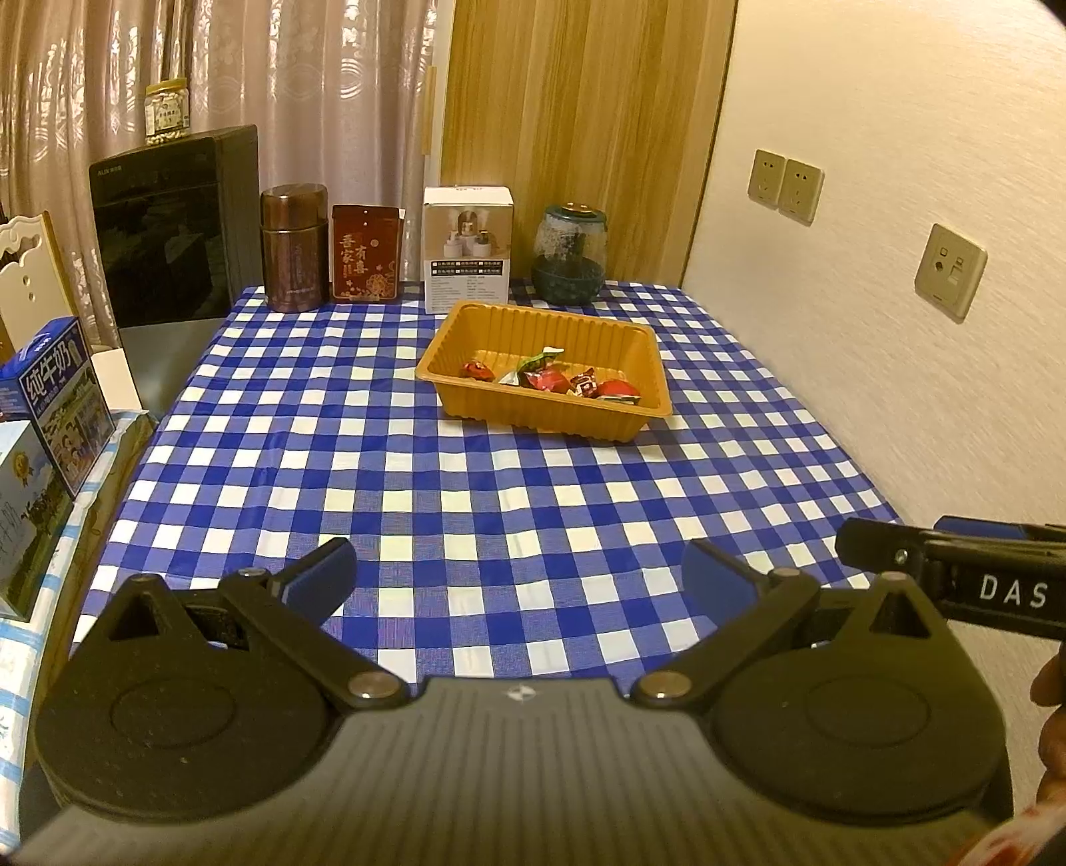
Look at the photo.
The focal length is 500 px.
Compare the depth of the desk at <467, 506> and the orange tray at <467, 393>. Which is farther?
the orange tray

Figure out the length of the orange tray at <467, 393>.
27.5 cm

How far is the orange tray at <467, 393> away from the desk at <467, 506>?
13.1 cm

